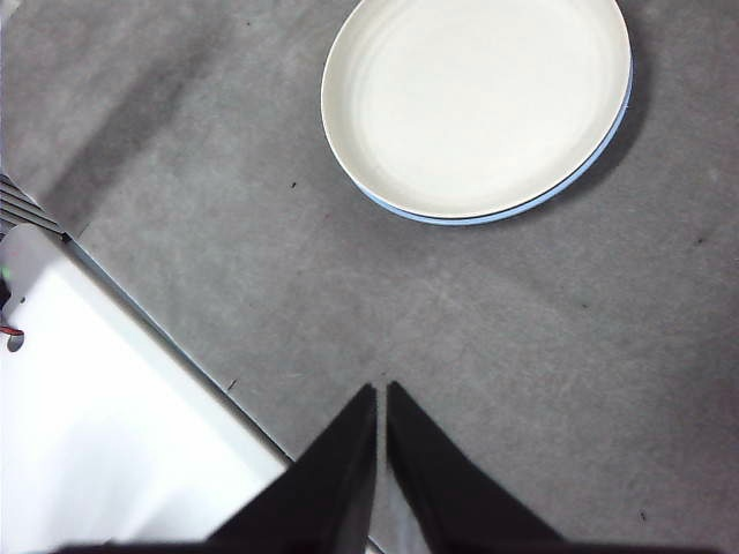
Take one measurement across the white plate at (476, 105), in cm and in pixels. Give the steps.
Real size ~ 20.5 cm
Opposite edges: (321, 112), (625, 112)
Size in pixels = 625 - 321 = 304 px
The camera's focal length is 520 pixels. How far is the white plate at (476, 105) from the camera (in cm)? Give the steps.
Distance = focal length * real size / size in pixels = 520 * 20.5 / 304 = 35.1 cm
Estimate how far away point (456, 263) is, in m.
0.345
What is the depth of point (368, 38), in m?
0.413
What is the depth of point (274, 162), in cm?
42.0
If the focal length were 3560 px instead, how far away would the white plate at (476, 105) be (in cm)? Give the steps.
Distance = focal length * real size / size in pixels = 3560 * 20.5 / 304 = 240.1 cm
